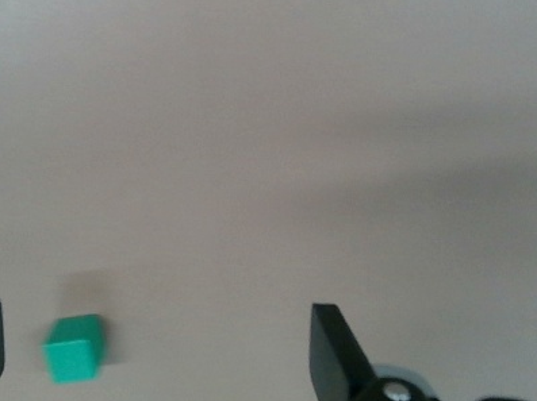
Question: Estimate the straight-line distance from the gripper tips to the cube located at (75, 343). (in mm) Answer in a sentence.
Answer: That's about 441 millimetres.

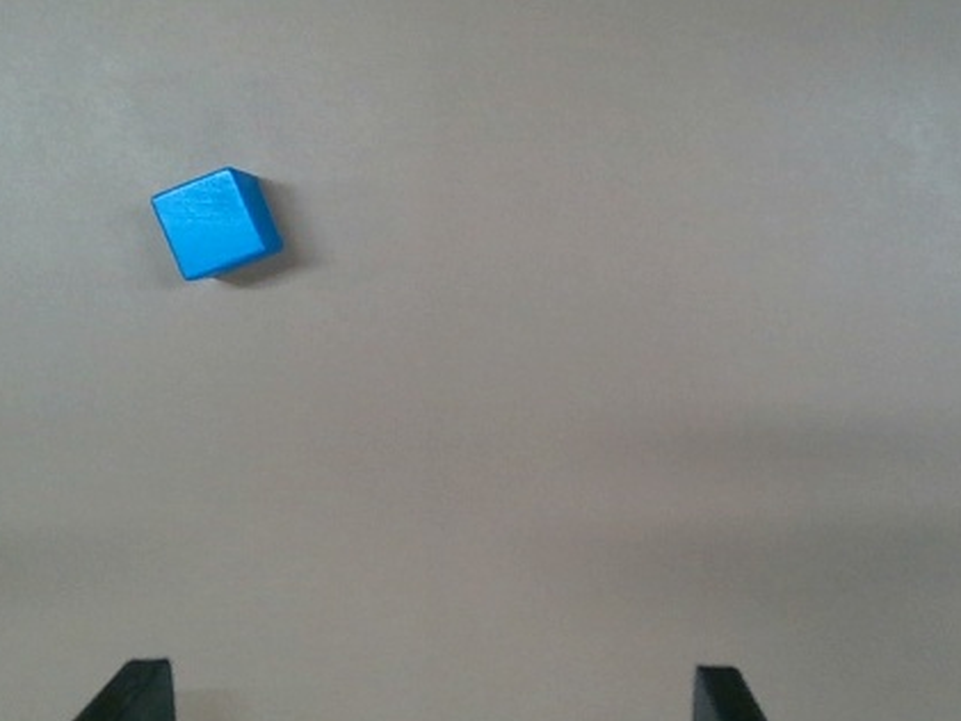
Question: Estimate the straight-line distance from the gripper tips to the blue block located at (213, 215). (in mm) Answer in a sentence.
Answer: That's about 374 millimetres.

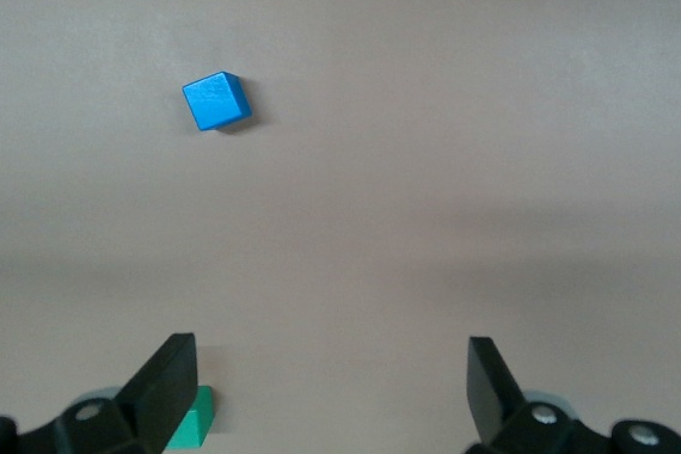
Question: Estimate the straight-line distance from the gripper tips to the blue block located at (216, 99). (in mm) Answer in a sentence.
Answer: That's about 371 millimetres.

